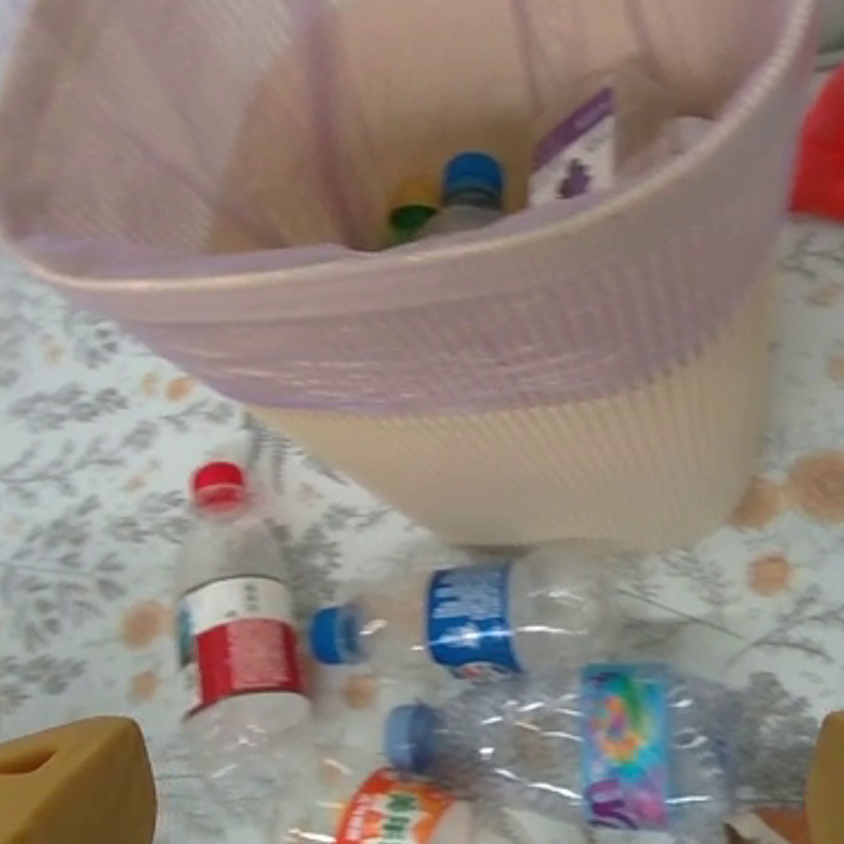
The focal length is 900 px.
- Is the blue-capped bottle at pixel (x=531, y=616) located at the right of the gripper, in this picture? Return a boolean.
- true
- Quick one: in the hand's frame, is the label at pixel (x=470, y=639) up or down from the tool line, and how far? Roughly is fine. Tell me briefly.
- It's 8 inches down in the gripper's frame.
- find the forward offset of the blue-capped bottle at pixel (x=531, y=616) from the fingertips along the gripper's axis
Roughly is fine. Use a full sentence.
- Counting only the direction the gripper points, the blue-capped bottle at pixel (x=531, y=616) is ahead of the jaw tips by 11 inches.
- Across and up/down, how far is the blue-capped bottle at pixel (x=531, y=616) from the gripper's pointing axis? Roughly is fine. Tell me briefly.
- Move the gripper 1 inch right and 7 inches down.
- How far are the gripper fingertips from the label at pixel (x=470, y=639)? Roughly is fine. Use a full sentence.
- Measured at the fingertips, my distance to the label at pixel (x=470, y=639) is 13 inches.
